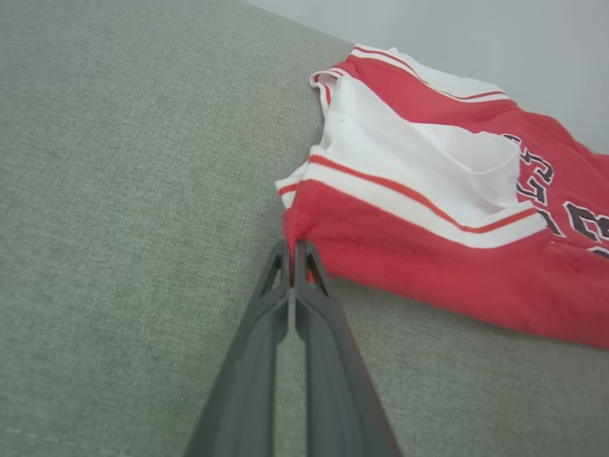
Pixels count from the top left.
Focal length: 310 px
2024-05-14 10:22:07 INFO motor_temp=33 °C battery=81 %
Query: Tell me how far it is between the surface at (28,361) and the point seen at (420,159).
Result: Just about 18.2 cm.
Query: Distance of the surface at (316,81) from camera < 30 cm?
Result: Yes.
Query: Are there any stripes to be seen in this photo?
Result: Yes, there are red and white stripes.
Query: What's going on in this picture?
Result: A dark gripper is at the edge of a red and white garment lying partly folded on a grey-green surface.
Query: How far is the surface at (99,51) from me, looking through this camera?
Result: 17.7 cm.
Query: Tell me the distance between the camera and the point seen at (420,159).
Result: Maybe 16.2 cm.
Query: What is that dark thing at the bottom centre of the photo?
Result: A two-fingered gripper
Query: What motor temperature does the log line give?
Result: The log gives a motor temperature of 33 °C.
